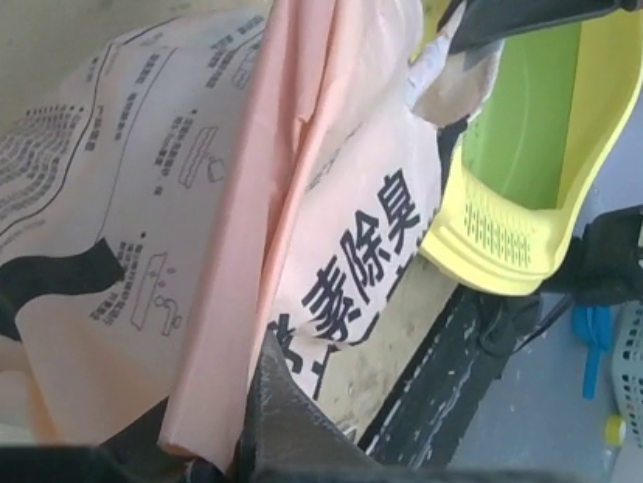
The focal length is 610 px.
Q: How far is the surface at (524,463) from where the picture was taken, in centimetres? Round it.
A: Around 73 centimetres.
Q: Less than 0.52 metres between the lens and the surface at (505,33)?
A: Yes.
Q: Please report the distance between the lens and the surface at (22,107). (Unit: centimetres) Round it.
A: Around 27 centimetres.
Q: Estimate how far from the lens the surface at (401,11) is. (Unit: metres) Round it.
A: Around 0.17 metres.
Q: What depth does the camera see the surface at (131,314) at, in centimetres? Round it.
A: Around 16 centimetres.
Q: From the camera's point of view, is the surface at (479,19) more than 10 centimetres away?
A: Yes.
